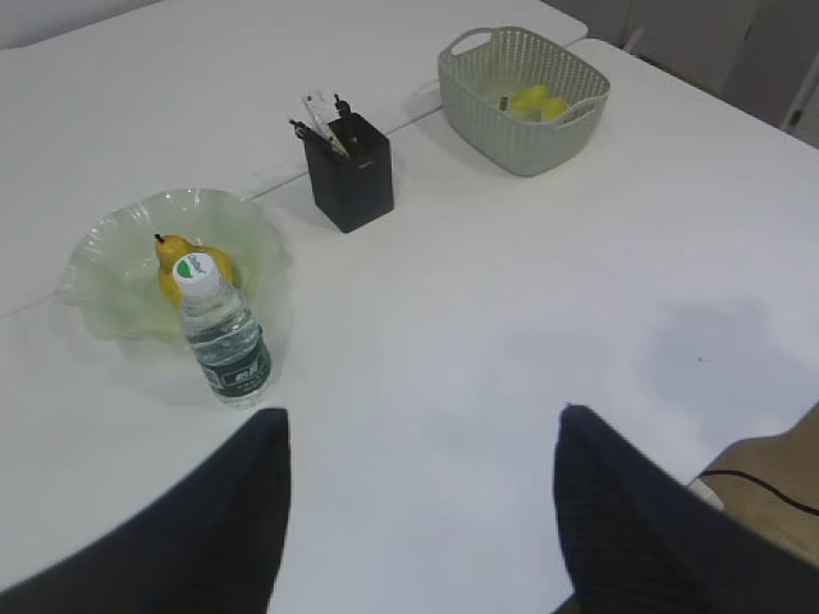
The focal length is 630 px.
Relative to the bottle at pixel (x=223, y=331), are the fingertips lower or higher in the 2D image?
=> Lower.
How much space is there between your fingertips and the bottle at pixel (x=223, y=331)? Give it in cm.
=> 42.1 cm.
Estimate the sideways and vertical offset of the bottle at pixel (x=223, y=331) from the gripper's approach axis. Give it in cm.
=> 15.7 cm left, 14.5 cm down.
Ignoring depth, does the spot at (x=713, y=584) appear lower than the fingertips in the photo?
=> Yes.
